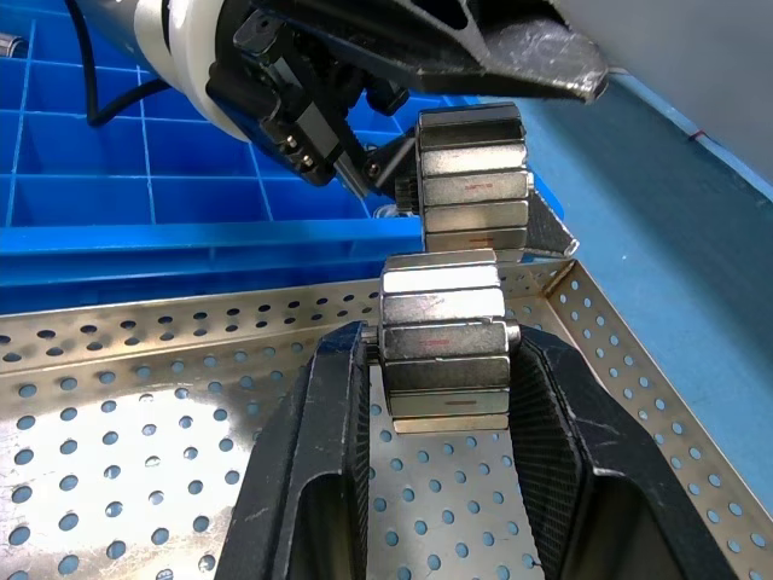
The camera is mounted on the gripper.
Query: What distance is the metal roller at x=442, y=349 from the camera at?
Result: I'd estimate 82 millimetres.
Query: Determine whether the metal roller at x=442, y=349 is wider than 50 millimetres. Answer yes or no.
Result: no
